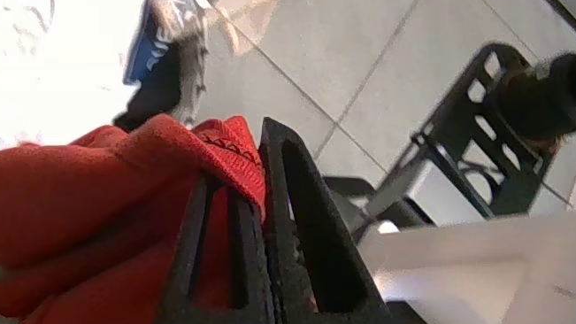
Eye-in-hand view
depth order pixel x=282, y=41 vs pixel x=462, y=196 - farther	pixel x=282, y=41
range to pixel x=319, y=47 (centimetres)	124.1
camera proximity pixel x=511, y=203 vs pixel x=32, y=16	pixel x=32, y=16
nearest pick (pixel x=549, y=116, pixel x=383, y=271)	pixel x=383, y=271
